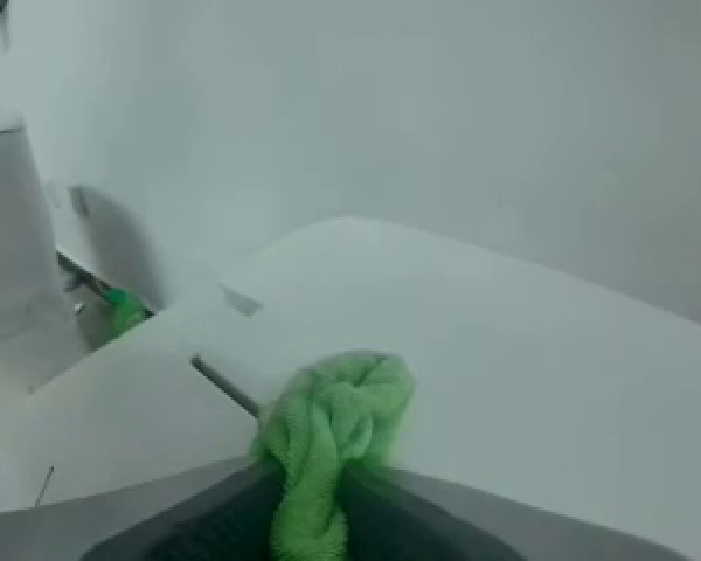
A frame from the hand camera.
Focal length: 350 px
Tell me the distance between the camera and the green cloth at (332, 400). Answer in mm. 111 mm from the camera.
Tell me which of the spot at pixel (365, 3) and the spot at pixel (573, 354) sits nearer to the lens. The spot at pixel (573, 354) is closest.
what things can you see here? a green cloth, dark gripper fingers, a white surface with a slot in it, a pale wall, a white fixture and a bright green item in the background.
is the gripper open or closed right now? closed around something
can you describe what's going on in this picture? a dark gripper is holding a bunched-up green cloth over a smooth white surface with a rounded corner. behind it is a plain pale wall, and off to the left there's a white fixture with something bright green on the floor near it. the whole view is a bit blurry.
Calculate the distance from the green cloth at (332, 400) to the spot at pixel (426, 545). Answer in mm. I'd say 53 mm.
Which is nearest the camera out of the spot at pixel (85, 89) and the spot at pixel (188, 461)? Pretty sure it's the spot at pixel (188, 461).
